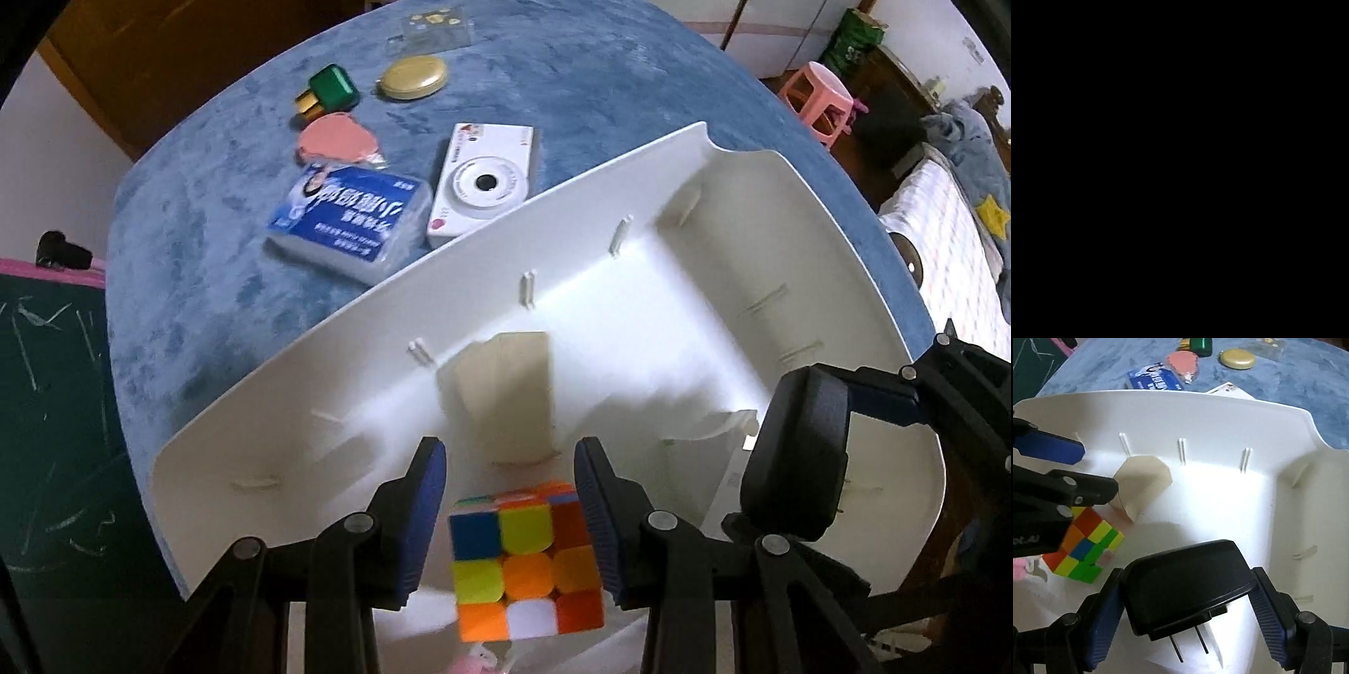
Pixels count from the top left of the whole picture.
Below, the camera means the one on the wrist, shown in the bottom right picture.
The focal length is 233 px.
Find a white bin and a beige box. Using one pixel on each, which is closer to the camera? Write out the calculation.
White bin: pixel (1337, 487), depth ~ 13.6 cm
Beige box: pixel (1142, 481), depth ~ 19.6 cm
Depths: 13.6 < 19.6
Answer: white bin
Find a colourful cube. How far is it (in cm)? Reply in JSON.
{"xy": [1084, 547], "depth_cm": 15.6}
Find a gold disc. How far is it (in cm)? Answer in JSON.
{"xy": [1237, 358], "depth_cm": 28.6}
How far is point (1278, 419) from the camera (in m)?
0.154
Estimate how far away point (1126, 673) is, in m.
0.156
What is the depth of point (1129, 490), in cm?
19.3
